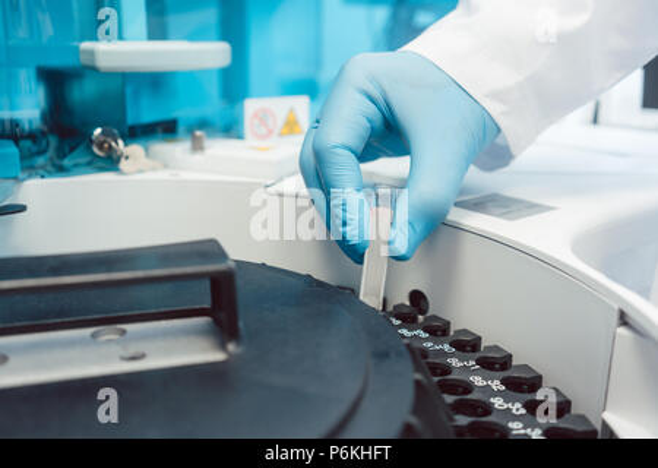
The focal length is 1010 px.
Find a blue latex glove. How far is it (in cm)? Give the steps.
Pixel: (392, 129)
Edge pixels: (339, 244), (436, 66)
Size in pixels = sqrt((436 - 339)^2 + (244 - 66)^2) = 203 px
Actual size: about 12.5 cm
Depth = focal length * actual size / size in pixels = 1010 * 12.5 / 203 = 62.2 cm
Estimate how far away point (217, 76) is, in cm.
79.2
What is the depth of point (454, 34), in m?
0.66
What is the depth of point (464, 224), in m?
0.59
